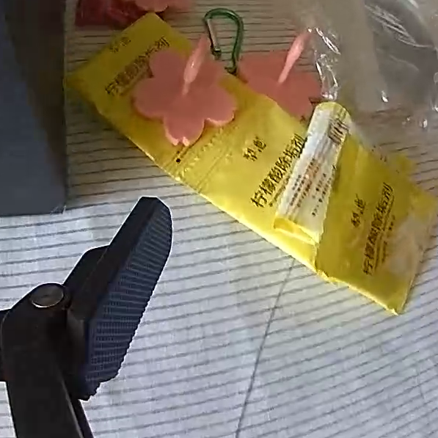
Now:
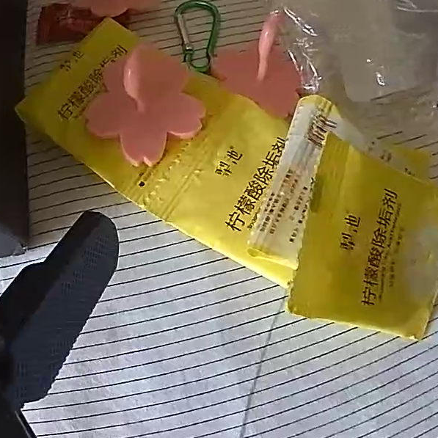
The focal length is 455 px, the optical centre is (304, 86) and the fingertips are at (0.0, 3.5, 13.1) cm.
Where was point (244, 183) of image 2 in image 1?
[267, 168]
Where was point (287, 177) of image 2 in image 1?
[311, 164]
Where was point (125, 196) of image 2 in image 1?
[162, 169]
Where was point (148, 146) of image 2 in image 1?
[188, 128]
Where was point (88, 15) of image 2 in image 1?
[130, 7]
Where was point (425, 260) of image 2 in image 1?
[408, 246]
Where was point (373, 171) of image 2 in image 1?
[376, 168]
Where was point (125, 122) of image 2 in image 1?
[169, 105]
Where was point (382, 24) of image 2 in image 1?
[386, 52]
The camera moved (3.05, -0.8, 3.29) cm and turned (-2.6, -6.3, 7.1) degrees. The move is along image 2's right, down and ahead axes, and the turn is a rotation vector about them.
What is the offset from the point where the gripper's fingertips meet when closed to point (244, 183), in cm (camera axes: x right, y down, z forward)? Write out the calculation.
Same point in image 1: (267, 168)
Lens distortion: small
Corrected for the turn = (267, 168) rotated by (2.6, 6.3, -7.1) degrees = (326, 148)
Shift in x = 326 - 244 = 82 px
Pixels from centre = 326 - 304 = 22 px
Depth = (focal length * move right - pixels from centre * move ahead) / shift = (455 * 3.05 - 22 * 3.29) / 82 = (1387.75 - 72.38) / 82 = 1315.37 / 82 = 16.0 cm
Right of the camera = (x - centre x) * depth / focal length = (244 - 304) * 16.0 / 455 = -2.1 cm
Down from the camera = (y - centre y) * depth / focal length = (183 - 86) * 16.0 / 455 = 3.4 cm
Offset = (right, down, depth) - fingertips = (-2.1, 3.4, 16.0) - (0.0, 3.5, 13.1) = (-2.1, -0.1, 2.9) cm
Between the fingers? no
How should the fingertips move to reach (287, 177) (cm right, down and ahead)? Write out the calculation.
Same point in image 1: (311, 164)
Lens distortion: small
Corrected for the turn = (311, 164) rotated by (2.6, 6.3, -7.1) degrees = (369, 139)
Shift in x = 369 - 287 = 82 px
Pixels from centre = 369 - 304 = 65 px
Depth = (focal length * move right - pixels from centre * move ahead) / shift = (455 * 3.05 - 65 * 3.29) / 82 = (1387.75 - 213.85) / 82 = 1173.9 / 82 = 14.3 cm
Right of the camera = (x - centre x) * depth / focal length = (287 - 304) * 14.3 / 455 = -0.5 cm
Down from the camera = (y - centre y) * depth / focal length = (177 - 86) * 14.3 / 455 = 2.9 cm
Offset = (right, down, depth) - fingertips = (-0.5, 2.9, 14.3) - (0.0, 3.5, 13.1) = (-0.5, -0.6, 1.2) cm
Between the fingers? maybe
